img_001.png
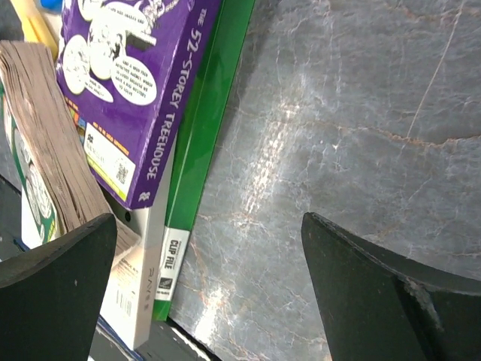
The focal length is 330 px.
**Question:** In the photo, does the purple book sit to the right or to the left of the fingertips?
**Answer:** Left

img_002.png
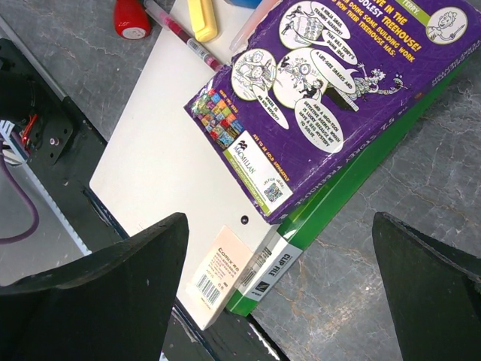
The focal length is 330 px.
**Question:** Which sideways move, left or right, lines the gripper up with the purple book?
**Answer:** Right

